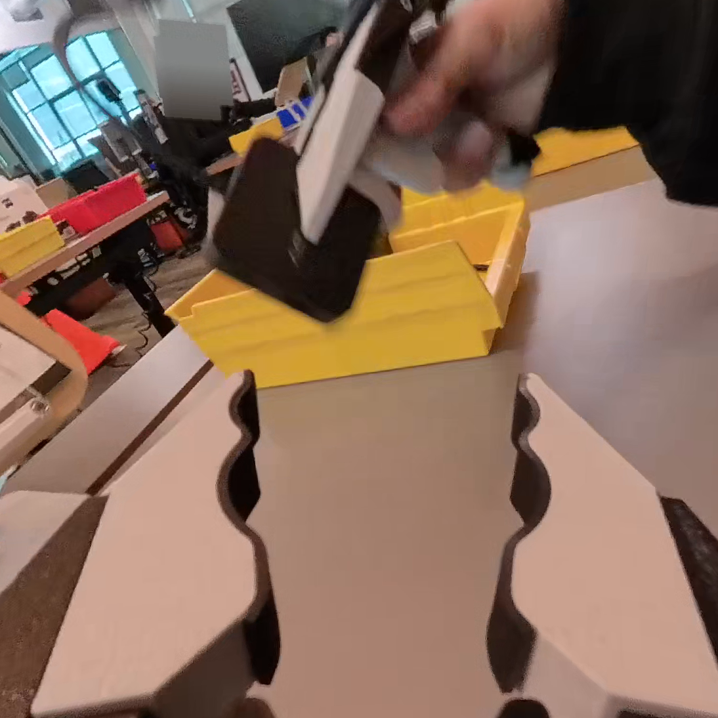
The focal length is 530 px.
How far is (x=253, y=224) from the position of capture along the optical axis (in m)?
0.213

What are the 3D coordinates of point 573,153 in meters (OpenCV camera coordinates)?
(0.300, -0.277, 0.758)

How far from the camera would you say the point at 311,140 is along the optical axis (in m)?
0.227

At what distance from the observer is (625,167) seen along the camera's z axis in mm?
680

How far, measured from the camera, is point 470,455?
1.091ft

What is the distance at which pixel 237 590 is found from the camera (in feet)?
0.235

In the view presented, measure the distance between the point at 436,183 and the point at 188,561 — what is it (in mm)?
212

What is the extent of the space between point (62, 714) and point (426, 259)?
35.1 centimetres

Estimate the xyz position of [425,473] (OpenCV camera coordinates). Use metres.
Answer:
(0.044, 0.075, 0.333)

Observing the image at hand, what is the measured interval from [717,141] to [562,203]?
0.391 metres

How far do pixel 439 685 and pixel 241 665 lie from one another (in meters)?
0.186

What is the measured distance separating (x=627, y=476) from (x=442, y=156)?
0.727 ft

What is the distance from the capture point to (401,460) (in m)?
0.355

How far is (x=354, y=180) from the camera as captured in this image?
9.07 inches

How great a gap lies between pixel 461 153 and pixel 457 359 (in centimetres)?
19.1

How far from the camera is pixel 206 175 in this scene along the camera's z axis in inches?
137.71

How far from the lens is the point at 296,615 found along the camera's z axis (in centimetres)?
27.5

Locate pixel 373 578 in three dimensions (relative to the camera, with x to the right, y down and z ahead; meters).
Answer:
(0.009, 0.121, 0.277)
